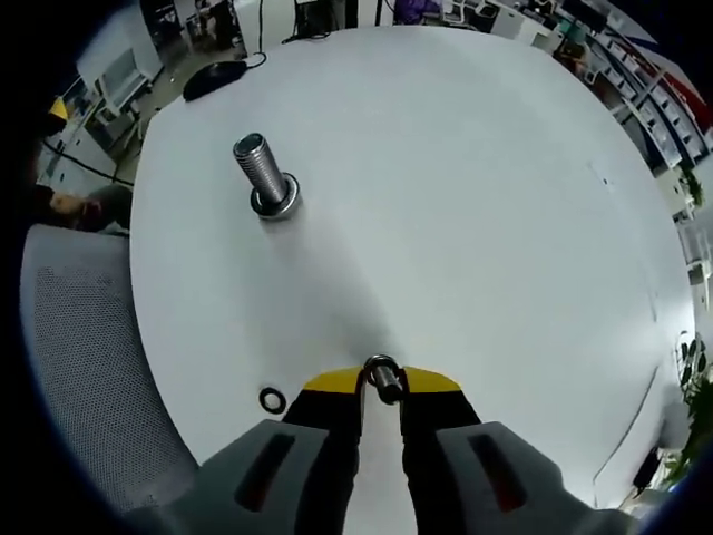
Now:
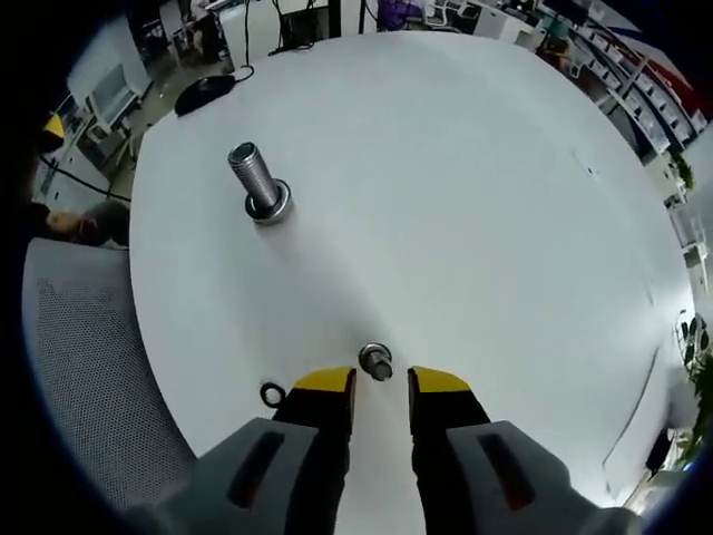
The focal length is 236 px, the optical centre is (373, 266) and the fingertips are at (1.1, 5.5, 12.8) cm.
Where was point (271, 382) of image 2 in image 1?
[271, 387]
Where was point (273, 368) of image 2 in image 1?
[273, 372]
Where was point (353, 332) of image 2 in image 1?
[359, 337]
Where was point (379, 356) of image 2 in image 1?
[387, 373]
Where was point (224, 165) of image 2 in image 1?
[230, 156]
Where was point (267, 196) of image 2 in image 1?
[275, 192]
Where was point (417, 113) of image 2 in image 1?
[432, 109]
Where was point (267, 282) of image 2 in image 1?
[272, 282]
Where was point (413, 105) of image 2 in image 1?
[429, 101]
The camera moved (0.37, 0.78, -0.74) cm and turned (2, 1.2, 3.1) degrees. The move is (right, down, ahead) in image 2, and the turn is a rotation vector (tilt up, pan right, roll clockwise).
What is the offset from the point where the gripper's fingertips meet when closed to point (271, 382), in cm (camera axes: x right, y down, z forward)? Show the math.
Match in image 1: (271, 387)
Lens distortion: too large to triangulate
Depth by eye: about 13.4 cm
Right of the camera: about -6.9 cm
Down from the camera: about 7.9 cm
From the fingertips = (right, down, depth) - fingertips = (-6.9, 7.9, 13.4) - (1.1, 5.5, 12.8) = (-8.0, 2.4, 0.6) cm
Is that point where the fingertips would close? no
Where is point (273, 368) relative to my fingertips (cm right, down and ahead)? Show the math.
Match in image 1: (273, 372)
Lens distortion: too large to triangulate
Depth by eye: about 13.7 cm
Right of the camera: about -6.7 cm
Down from the camera: about 6.9 cm
From the fingertips = (right, down, depth) - fingertips = (-6.7, 6.9, 13.7) - (1.1, 5.5, 12.8) = (-7.8, 1.4, 0.9) cm
Is that point where the fingertips would close? no
